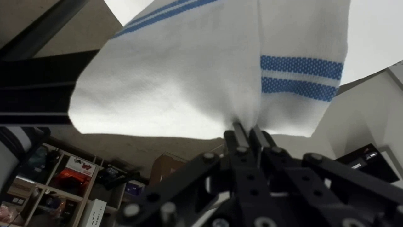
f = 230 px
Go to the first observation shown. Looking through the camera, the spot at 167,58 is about 0.6 feet away.
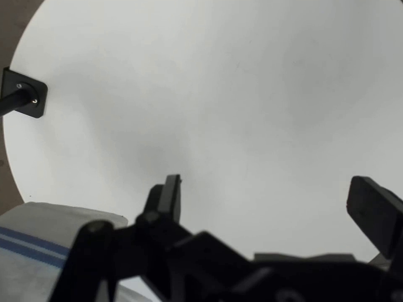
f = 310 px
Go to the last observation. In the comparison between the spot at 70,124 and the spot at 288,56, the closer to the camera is the spot at 288,56.
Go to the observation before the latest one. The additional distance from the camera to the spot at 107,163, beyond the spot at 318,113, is 8.1 feet.
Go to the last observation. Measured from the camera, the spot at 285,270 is 0.3 feet away.
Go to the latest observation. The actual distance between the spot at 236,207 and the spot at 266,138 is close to 0.6 feet.
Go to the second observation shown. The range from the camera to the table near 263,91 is 1.9 feet.
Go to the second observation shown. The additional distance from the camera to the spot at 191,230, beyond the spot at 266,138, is 0.4 feet.
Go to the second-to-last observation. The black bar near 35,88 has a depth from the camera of 0.7 feet.
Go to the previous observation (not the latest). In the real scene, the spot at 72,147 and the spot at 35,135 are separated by 3.1 feet, point to point.
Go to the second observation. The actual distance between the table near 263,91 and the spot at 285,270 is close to 1.7 feet.
